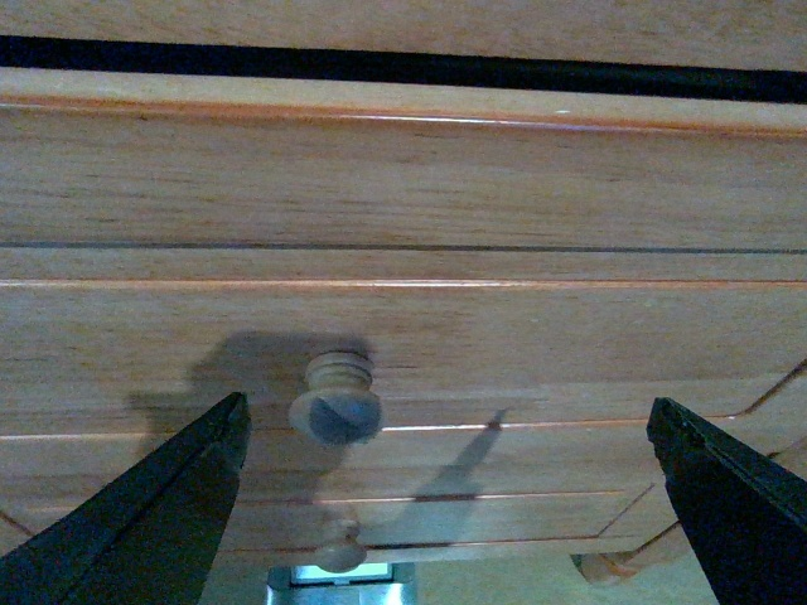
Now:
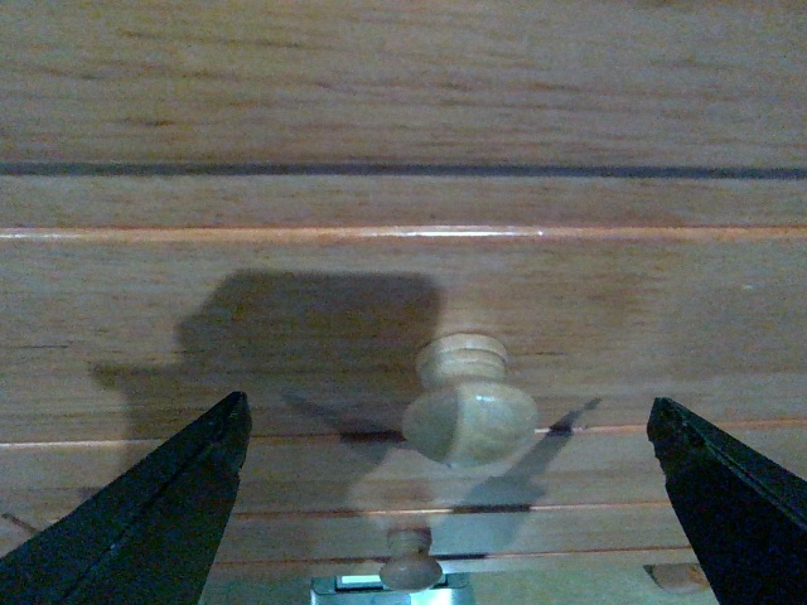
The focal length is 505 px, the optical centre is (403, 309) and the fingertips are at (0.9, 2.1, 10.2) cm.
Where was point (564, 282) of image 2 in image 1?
[400, 317]
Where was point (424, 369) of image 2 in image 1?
[309, 377]
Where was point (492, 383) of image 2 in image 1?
[349, 387]
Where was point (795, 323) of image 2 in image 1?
[580, 345]
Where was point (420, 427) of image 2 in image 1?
[302, 420]
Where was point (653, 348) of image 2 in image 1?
[482, 363]
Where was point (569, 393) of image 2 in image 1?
[432, 397]
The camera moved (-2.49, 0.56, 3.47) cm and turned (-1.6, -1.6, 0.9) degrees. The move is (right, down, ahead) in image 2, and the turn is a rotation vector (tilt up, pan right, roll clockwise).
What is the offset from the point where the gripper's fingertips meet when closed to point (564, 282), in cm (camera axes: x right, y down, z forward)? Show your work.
In image 1: (400, 317)
Lens distortion: small
Corrected for the turn = (400, 317) rotated by (1.6, 1.6, -0.9) degrees = (414, 303)
Disparity in x = 414 - 564 = -150 px
Pixels from centre = 414 - 403 = 11 px
Depth = (focal length × move right - pixels from centre × move ahead) / disparity = (505 × (-2.49) - 11 × 3.47) / (-150) = (-1257.45 - 38.17) / (-150) = -1295.62 / (-150) = 8.6 cm
Right of the camera = (x - centre x) × depth / focal length = (564 - 403) × 8.6 / 505 = 2.7 cm
Down from the camera = (y - centre y) × depth / focal length = (282 - 309) × 8.6 / 505 = -0.5 cm
Offset = (right, down, depth) - fingertips = (2.7, -0.5, 8.6) - (0.9, 2.1, 10.2) = (1.8, -2.6, -1.6) cm
Between the fingers? no
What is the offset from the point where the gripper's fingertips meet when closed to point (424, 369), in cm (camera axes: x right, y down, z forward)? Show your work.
In image 1: (309, 377)
Lens distortion: small
Corrected for the turn = (309, 377) rotated by (1.6, 1.6, -0.9) degrees = (325, 364)
Disparity in x = 325 - 424 = -99 px
Pixels from centre = 325 - 403 = -78 px
Depth = (focal length × move right - pixels from centre × move ahead) / disparity = (505 × (-2.49) - (-78) × 3.47) / (-99) = (-1257.45 - (-270.66)) / (-99) = -986.79 / (-99) = 10.0 cm
Right of the camera = (x - centre x) × depth / focal length = (424 - 403) × 10.0 / 505 = 0.4 cm
Down from the camera = (y - centre y) × depth / focal length = (369 - 309) × 10.0 / 505 = 1.2 cm
Offset = (right, down, depth) - fingertips = (0.4, 1.2, 10.0) - (0.9, 2.1, 10.2) = (-0.5, -0.9, -0.2) cm
Between the fingers? yes
